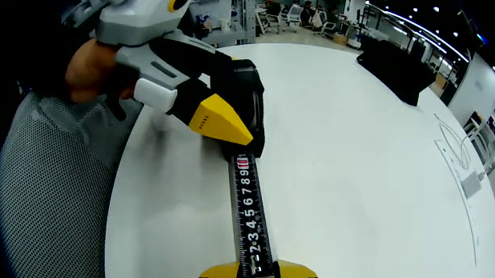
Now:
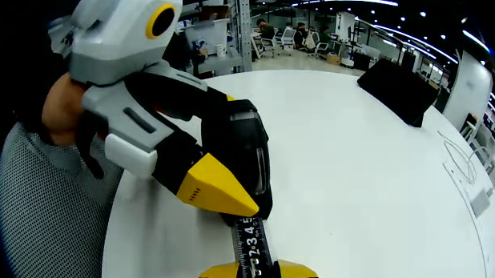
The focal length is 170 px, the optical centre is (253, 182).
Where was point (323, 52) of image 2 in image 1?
[329, 31]
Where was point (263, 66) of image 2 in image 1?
[267, 40]
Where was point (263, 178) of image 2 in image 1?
[257, 117]
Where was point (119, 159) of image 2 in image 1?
[146, 96]
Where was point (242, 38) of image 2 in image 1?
[246, 13]
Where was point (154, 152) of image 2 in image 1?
[175, 90]
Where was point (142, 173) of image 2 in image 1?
[164, 107]
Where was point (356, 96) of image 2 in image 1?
[354, 72]
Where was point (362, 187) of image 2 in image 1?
[350, 143]
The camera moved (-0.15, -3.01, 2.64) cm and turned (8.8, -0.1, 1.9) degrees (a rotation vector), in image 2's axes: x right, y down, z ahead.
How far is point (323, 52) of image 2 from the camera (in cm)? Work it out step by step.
Same point in image 1: (329, 31)
Lens distortion: too large to triangulate
Depth by eye ≈ 339.9 cm
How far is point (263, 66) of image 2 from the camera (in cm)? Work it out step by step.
Same point in image 1: (267, 40)
Lens distortion: too large to triangulate
Depth by eye ≈ 285.8 cm
